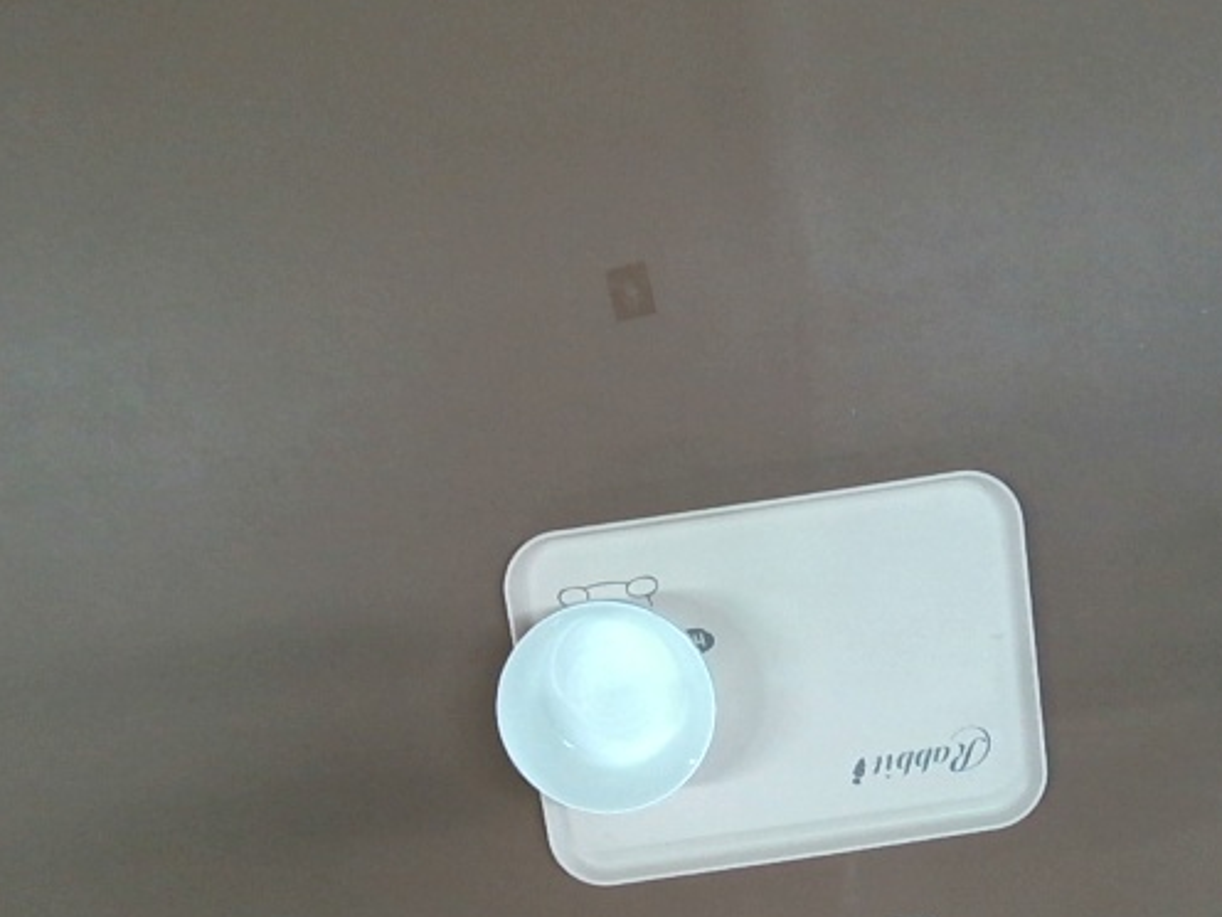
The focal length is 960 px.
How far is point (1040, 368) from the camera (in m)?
0.551
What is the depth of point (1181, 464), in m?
0.560
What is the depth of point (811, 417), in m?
0.554
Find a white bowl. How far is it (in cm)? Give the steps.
Location: (607, 691)
Opposite edges: (498, 707), (713, 707)
Size in pixels = 713 - 498 = 215 px
Actual size ≈ 11.9 cm
Distance = focal length * actual size / size in pixels = 960 * 11.9 / 215 = 53.1 cm
